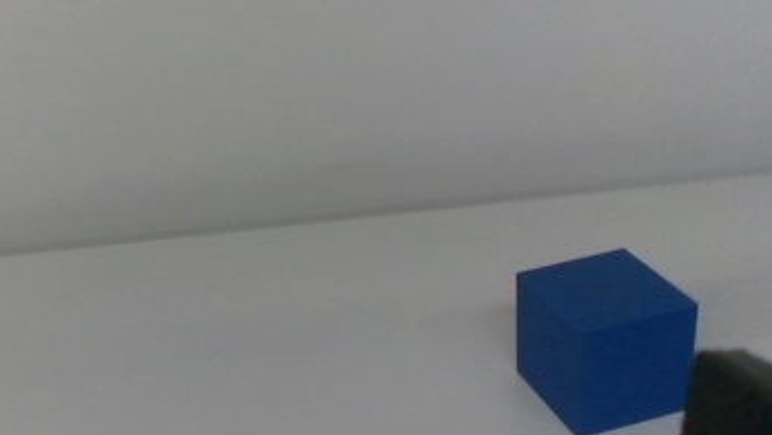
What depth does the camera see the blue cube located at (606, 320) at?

roughly 389 mm

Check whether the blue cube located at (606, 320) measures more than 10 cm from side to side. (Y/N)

N

